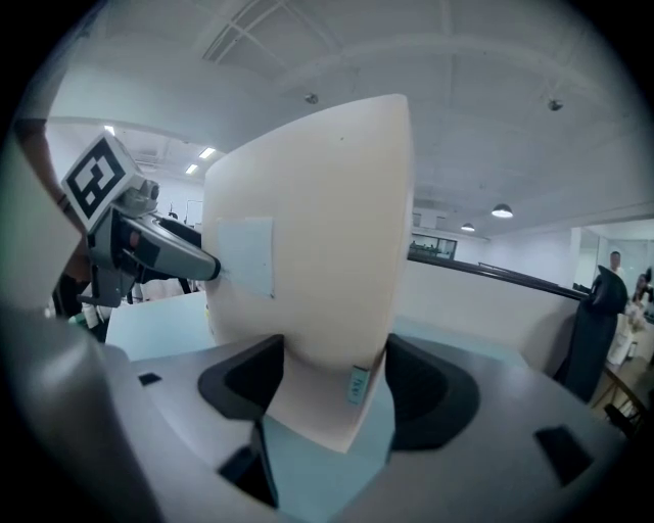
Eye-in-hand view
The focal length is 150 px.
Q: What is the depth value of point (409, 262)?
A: 0.56 m.
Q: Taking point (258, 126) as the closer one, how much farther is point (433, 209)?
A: 3.44 m.
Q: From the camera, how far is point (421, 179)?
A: 4.29 m.
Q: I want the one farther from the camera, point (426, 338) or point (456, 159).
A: Point (456, 159).
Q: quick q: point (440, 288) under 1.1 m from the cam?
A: Yes.
